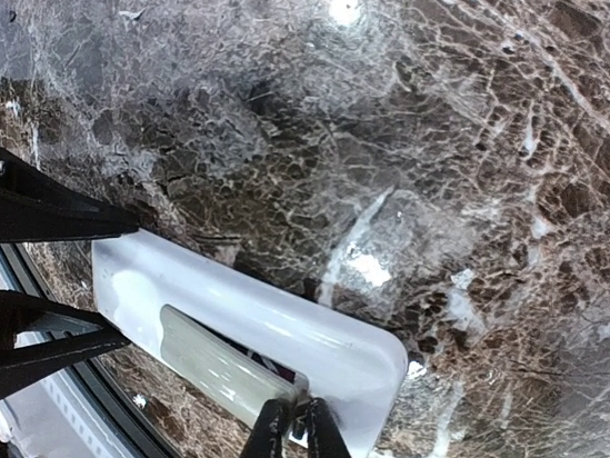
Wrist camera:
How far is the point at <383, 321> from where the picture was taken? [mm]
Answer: The camera is 108 mm from the point at <383, 321>.
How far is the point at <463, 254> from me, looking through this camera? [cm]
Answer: Somewhere near 9.4 cm.
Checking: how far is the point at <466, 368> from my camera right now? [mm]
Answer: That's 99 mm.
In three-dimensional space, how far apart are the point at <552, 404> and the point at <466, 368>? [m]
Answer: 0.031 m or so.
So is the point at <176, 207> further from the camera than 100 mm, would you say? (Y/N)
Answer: Y.
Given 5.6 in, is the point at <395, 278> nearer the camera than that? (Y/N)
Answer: Y.
